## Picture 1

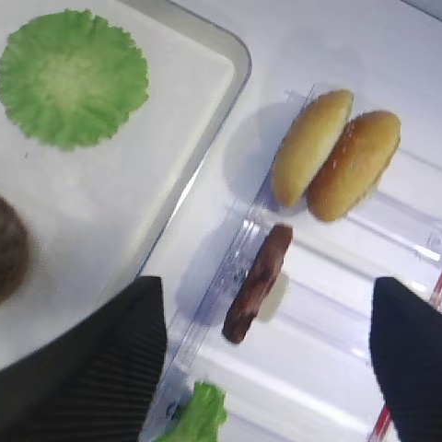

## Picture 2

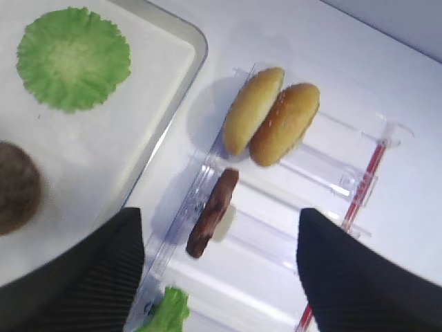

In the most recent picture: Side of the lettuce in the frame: left.
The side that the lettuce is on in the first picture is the left.
